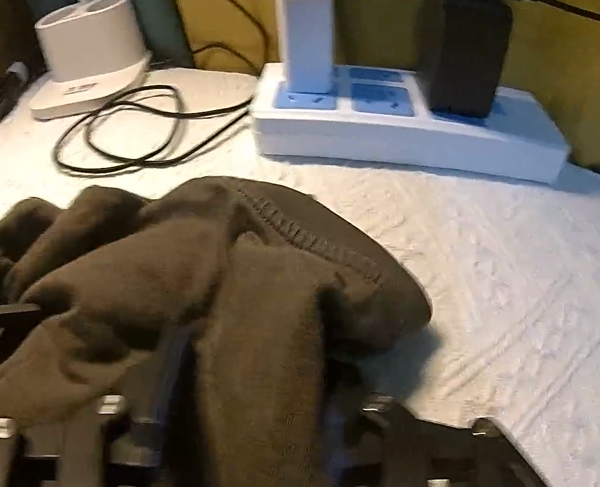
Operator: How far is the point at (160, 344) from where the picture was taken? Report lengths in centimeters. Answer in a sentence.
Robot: The distance from the camera to the point at (160, 344) is 10.4 centimeters.
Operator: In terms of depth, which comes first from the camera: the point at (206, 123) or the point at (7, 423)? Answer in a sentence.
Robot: Weighing the point at (206, 123) against the point at (7, 423) for camera distance, the nearer is the point at (7, 423).
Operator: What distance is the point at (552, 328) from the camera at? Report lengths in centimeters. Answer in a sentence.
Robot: The distance between the lens and the point at (552, 328) is 13.2 centimeters.
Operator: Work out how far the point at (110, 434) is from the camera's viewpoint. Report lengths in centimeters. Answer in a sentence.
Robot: From the lens, the point at (110, 434) is about 6.5 centimeters away.
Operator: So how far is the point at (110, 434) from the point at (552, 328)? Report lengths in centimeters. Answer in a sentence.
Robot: The distance of the point at (110, 434) from the point at (552, 328) is about 16.8 centimeters.
